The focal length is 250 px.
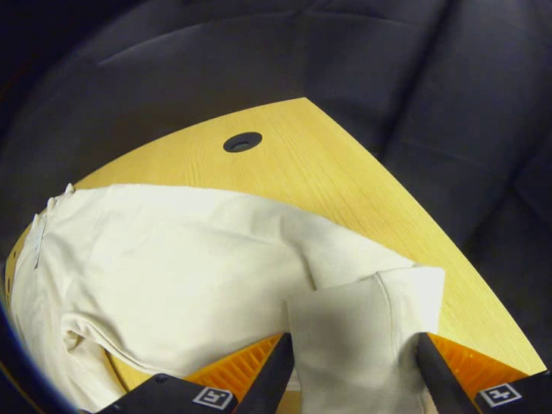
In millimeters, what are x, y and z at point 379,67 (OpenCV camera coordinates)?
(167, -311, 365)

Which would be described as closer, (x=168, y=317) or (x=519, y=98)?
(x=168, y=317)

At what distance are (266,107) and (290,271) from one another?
339 mm

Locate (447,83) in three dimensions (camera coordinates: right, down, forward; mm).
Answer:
(275, -269, 302)

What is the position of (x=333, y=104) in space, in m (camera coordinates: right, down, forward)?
(0.101, -0.241, 0.447)

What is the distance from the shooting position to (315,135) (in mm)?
291

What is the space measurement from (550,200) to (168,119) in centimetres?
71.9

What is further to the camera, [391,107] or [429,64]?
[391,107]

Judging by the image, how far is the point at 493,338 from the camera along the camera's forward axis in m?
0.09

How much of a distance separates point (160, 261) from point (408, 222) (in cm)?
22.3

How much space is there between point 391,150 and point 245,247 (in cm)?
42.6

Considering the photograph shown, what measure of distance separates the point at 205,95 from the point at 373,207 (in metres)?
0.36

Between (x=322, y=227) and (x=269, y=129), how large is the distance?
20.4 cm

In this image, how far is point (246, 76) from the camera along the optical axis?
0.37 m

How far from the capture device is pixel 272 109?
1.244 ft

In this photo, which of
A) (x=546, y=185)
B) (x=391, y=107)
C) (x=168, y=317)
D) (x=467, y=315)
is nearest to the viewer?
(x=467, y=315)

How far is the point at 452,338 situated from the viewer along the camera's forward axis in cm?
10.4

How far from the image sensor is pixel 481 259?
0.39 m

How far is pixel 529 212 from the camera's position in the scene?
0.905ft

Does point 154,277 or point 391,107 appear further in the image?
point 391,107

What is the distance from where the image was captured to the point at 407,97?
0.38 metres

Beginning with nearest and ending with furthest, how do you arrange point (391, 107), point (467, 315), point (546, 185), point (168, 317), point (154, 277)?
point (467, 315), point (168, 317), point (154, 277), point (546, 185), point (391, 107)

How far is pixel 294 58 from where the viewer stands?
14.14 inches
